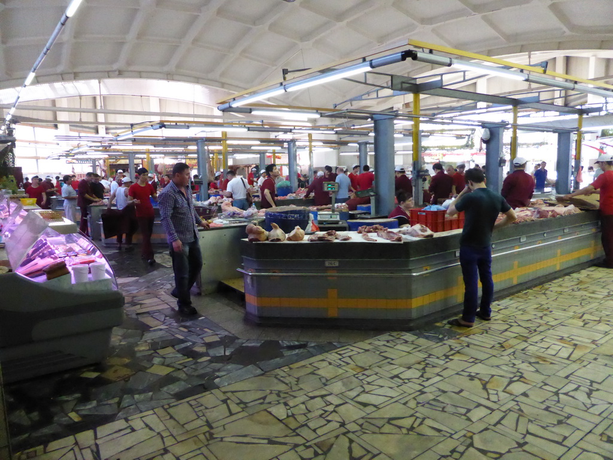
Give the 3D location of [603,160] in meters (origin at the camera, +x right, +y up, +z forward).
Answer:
(5.30, 1.23, 7.57)

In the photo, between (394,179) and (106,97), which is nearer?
(394,179)

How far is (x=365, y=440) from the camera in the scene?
296 cm

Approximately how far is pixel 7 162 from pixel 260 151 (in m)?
11.9

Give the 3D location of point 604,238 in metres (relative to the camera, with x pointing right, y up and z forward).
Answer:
(5.49, -0.16, 7.82)

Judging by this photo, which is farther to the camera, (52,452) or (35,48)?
(35,48)

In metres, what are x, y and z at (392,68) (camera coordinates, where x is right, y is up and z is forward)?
(3.90, 7.32, 19.22)

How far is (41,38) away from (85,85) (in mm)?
6850

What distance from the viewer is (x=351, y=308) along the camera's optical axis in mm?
5027

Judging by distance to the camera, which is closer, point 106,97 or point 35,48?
point 35,48

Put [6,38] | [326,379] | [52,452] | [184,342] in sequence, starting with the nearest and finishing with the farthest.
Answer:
[52,452], [326,379], [184,342], [6,38]

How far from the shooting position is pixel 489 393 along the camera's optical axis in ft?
11.6

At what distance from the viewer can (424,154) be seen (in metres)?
30.3

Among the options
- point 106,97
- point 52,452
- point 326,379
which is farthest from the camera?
point 106,97

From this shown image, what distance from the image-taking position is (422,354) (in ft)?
14.1

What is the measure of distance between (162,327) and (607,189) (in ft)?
25.6

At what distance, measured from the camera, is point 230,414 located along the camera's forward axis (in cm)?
331

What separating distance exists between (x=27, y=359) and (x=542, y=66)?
327 inches

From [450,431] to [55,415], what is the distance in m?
3.03

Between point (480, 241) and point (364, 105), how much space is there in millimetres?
19565

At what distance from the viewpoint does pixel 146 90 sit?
22.1 meters

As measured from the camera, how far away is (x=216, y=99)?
23.0 m

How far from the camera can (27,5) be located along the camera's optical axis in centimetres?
1329
